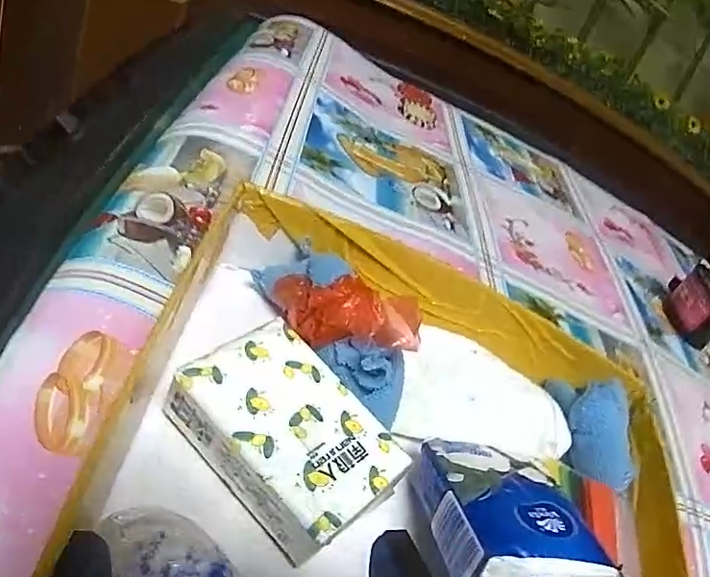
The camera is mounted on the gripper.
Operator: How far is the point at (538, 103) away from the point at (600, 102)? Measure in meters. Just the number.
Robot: 0.178
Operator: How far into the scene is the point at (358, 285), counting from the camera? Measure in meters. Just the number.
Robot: 0.223
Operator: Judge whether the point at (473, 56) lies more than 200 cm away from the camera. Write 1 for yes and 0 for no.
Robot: 0
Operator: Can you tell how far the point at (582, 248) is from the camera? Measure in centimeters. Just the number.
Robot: 48.7
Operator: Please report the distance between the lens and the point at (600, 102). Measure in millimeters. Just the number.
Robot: 1283
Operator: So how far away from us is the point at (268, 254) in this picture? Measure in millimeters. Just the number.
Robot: 249
